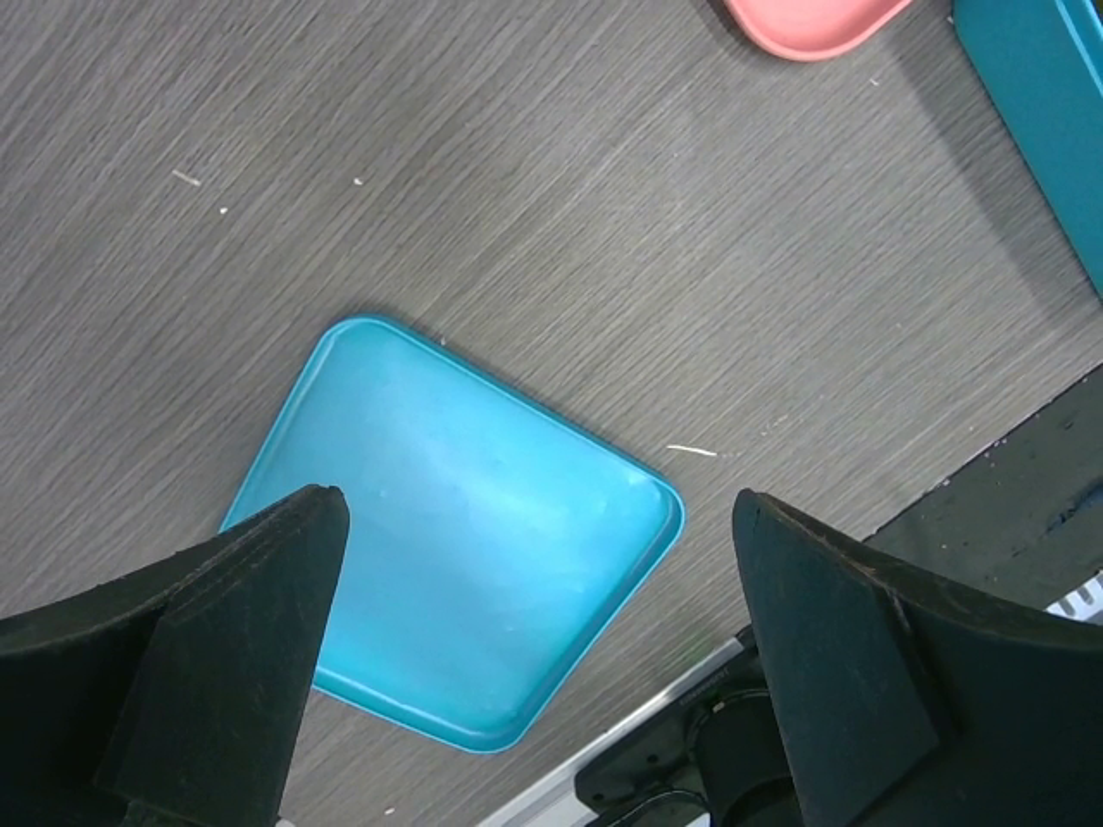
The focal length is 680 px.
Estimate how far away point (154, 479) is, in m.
0.31
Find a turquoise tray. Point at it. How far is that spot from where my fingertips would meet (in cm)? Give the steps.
Where the fingertips would meet: pixel (537, 500), depth: about 14.9 cm
Turquoise tray: pixel (504, 534), depth: about 32.6 cm
Ahead = object depth - fingertip depth = 32.6 - 14.9 = 17.7 cm
Right of the fingertips: about -2.0 cm
Down from the fingertips: about 3.8 cm
Distance = sqrt(ahead^2 + right^2 + down^2) = sqrt(17.7^2 + (-2.0)^2 + 3.8^2) = 18.2 cm
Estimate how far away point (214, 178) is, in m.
0.27
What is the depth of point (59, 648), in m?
0.06
